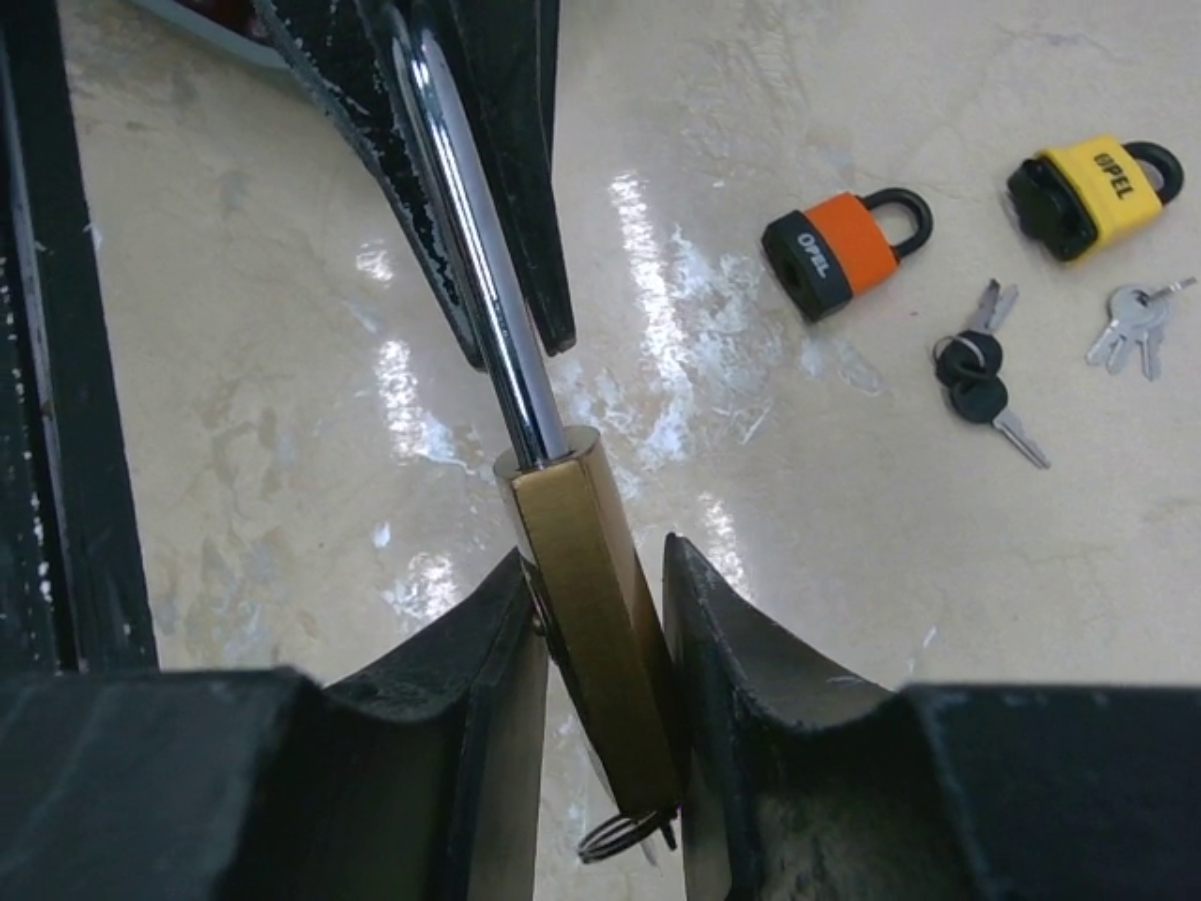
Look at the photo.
Looking at the picture, what's the actual width of the yellow padlock located at <1081, 196> in centimetres? A rough figure will do. Write numbers in words. Answer: Four centimetres.
gripper aperture needed for the orange padlock located at <828, 252> in centimetres? A rough figure will do. Write numbers in words. Answer: Four centimetres.
How much length does the orange padlock located at <828, 252> have in centimetres? A rough figure will do. Write numbers in words. Answer: Seven centimetres.
The key located at <982, 402> from the yellow padlock located at <1081, 196>, distance in centimetres? A rough figure will do. Write numbers in words. Answer: Nine centimetres.
Along whichever side is longest, how long is the yellow padlock located at <1081, 196> in centimetres? A rough figure will do. Write numbers in words. Answer: Seven centimetres.
